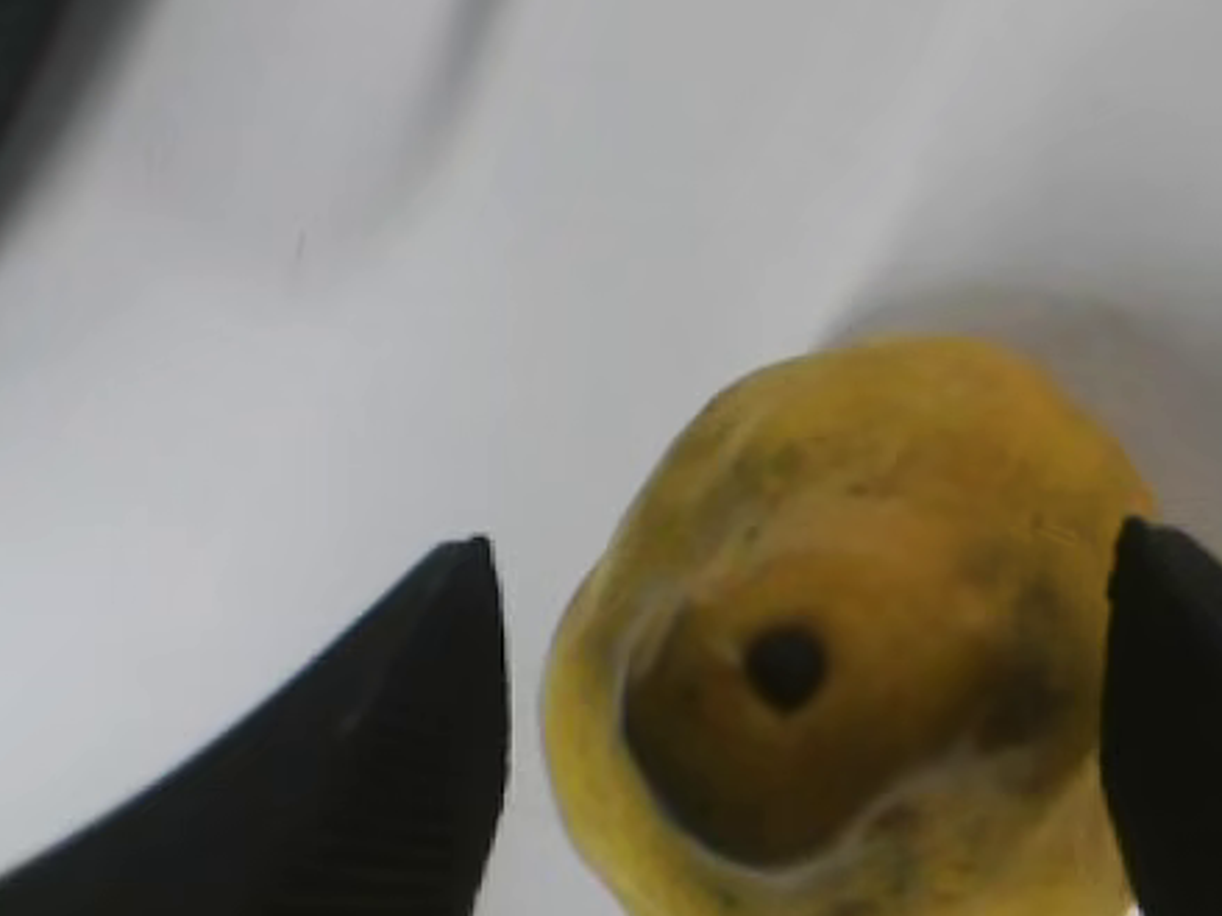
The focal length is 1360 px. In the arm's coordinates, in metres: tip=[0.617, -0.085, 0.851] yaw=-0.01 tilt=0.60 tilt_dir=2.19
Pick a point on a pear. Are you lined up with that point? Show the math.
Pear: at (847, 703)
Going straight down, the gripper lands at: (800, 628)
Error right in the picture ≈ 0.012 m
Error up in the picture ≈ -0.002 m
Picture right, in the arm's axes = (cos(yaw), sin(yaw)) = (cos(-0.01), sin(-0.01)) = (1.000, -0.010)
Picture up, in the arm's axes = (-sin(yaw), cos(yaw)) = (0.010, 1.000)
Move = error right * picture right + error up * picture up = 0.012 * (1.000, -0.010) + (-0.002) * (0.010, 1.000) = (0.012, -0.002) m
Goal = tip + move = (0.617, -0.085) + (0.012, -0.002) = (0.629, -0.087) m
Length of the move = sqrt(0.012^2 + (-0.002)^2) = 0.012 m
Lined up (within 0.02 m)? 0.012 < 0.02, so yes
